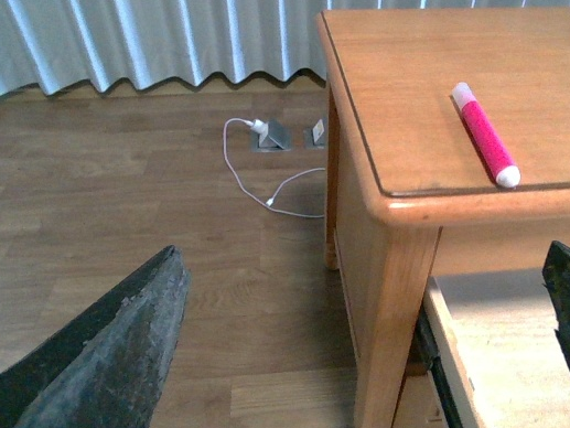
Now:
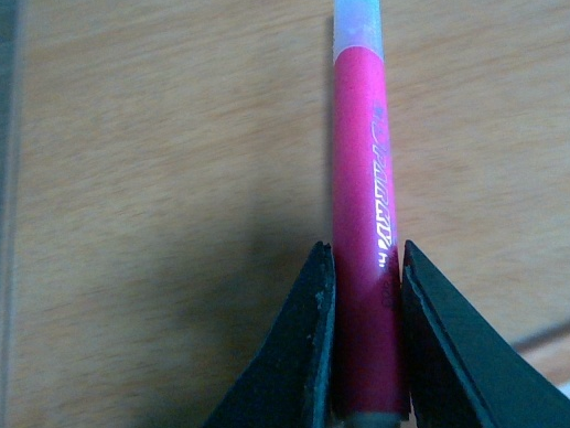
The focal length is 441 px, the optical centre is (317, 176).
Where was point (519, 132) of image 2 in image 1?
[568, 142]
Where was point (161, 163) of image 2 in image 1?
[418, 128]
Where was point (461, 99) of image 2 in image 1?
[543, 129]
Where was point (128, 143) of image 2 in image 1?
[403, 121]
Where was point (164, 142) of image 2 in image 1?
[418, 123]
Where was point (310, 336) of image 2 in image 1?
on the gripper
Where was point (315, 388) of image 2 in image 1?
on the gripper
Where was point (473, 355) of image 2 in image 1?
on the gripper
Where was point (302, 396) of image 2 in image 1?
on the gripper
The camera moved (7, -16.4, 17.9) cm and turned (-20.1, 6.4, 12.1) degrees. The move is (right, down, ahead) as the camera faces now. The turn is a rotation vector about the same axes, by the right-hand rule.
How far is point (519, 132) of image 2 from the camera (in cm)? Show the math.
Same point in image 1: (568, 142)
Lens distortion: small
Without the rotation = (568, 142) rotated by (20.1, -6.4, -12.1) degrees = (500, -69)
Disparity in y = -69 − 132 = -201 px
Pixels from centre = -69 − 176 = -245 px
Depth = (focal length × move down − pixels from centre × move ahead) ÷ disparity = (441 × (-16.4) − (-245) × 17.9) ÷ (-201) = (-7232.4 − (-4385.5)) ÷ (-201) = -2846.9 ÷ (-201) = 14.2 cm
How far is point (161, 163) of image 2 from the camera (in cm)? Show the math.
Same point in image 1: (418, 128)
Lens distortion: small
Without the rotation = (418, 128) rotated by (20.1, -6.4, -12.1) degrees = (345, -56)
Disparity in y = -56 − 163 = -219 px
Pixels from centre = -56 − 176 = -232 px
Depth = (focal length × move down − pixels from centre × move ahead) ÷ disparity = (441 × (-16.4) − (-232) × 17.9) ÷ (-219) = (-7232.4 − (-4152.8)) ÷ (-219) = -3079.6 ÷ (-219) = 14.1 cm
